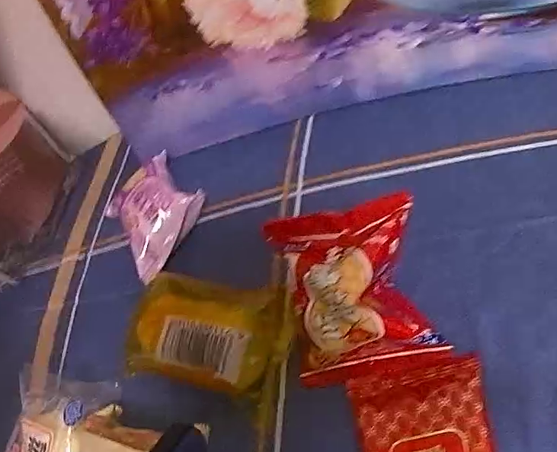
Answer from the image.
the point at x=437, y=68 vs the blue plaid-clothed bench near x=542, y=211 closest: the blue plaid-clothed bench near x=542, y=211
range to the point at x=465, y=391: 6.9in
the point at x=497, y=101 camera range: 10.4in
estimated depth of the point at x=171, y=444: 3.7in
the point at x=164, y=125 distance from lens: 14.6in
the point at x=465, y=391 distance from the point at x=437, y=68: 8.2in
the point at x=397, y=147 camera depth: 11.0in
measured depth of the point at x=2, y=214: 15.7in
